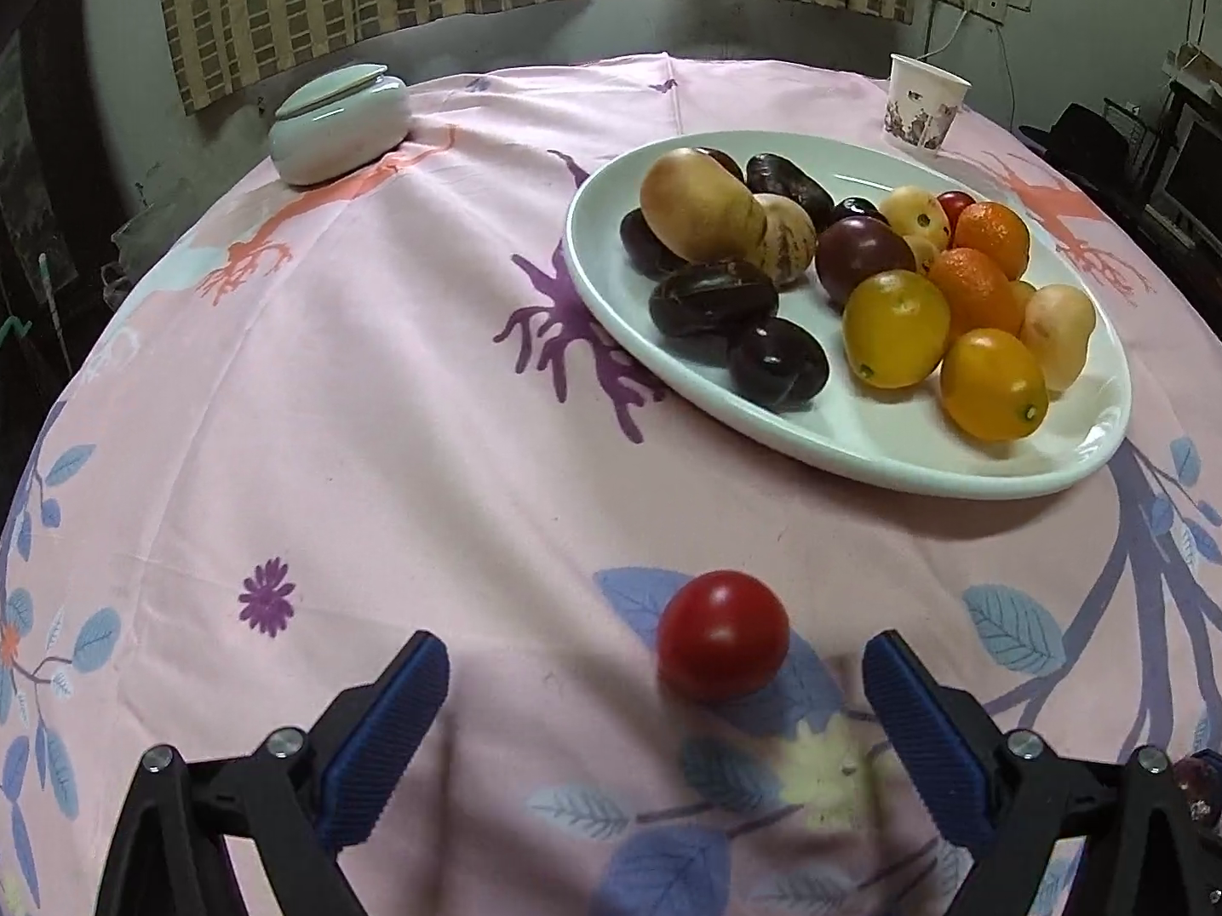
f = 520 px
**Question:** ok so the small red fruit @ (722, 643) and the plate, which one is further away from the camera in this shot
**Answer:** the plate

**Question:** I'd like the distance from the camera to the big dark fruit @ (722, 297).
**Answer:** about 152 mm

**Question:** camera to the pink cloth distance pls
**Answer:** about 171 mm

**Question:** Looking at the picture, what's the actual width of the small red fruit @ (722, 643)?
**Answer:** about 30 mm

